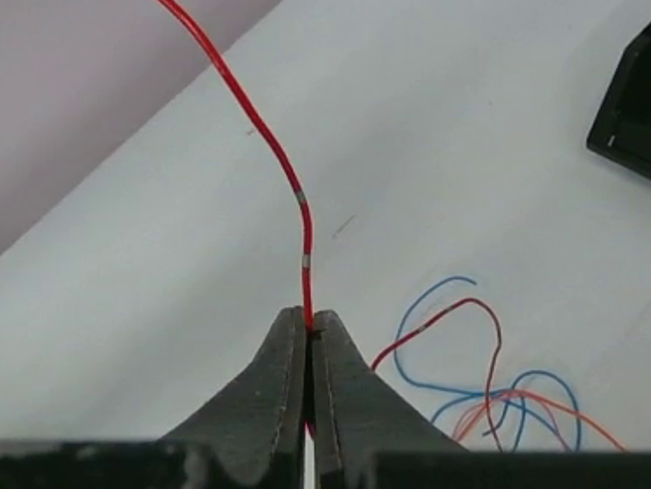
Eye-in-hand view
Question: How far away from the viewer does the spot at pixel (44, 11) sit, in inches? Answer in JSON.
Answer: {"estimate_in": 22.3}

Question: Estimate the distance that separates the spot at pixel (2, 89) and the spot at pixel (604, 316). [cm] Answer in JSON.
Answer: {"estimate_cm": 51.0}

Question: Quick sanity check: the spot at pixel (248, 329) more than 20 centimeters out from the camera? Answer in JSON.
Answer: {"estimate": true}

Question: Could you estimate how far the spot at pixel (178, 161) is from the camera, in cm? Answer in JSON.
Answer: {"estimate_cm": 60.3}

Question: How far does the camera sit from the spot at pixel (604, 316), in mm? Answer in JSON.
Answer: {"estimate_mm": 413}

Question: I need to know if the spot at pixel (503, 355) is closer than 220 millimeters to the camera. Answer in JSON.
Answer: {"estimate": false}

